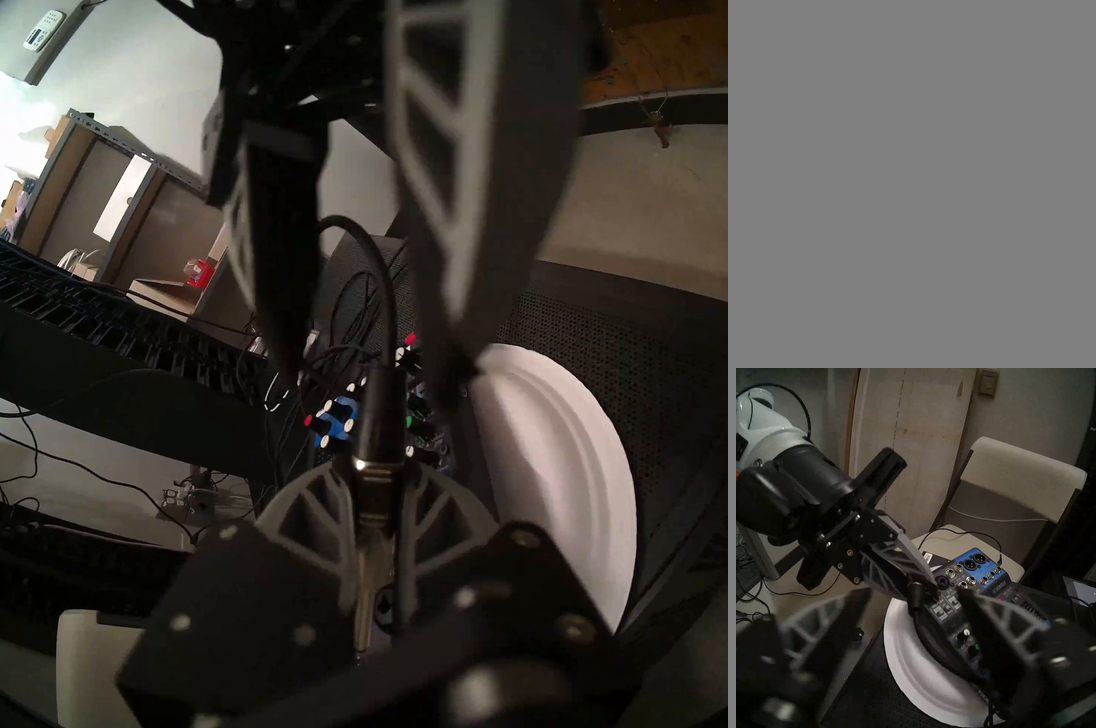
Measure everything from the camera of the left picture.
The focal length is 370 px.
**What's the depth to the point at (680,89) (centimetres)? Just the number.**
72.2

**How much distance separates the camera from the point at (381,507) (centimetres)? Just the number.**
9.9

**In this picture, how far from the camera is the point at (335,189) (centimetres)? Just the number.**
173.3

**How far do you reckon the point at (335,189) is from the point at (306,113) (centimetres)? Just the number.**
179.8

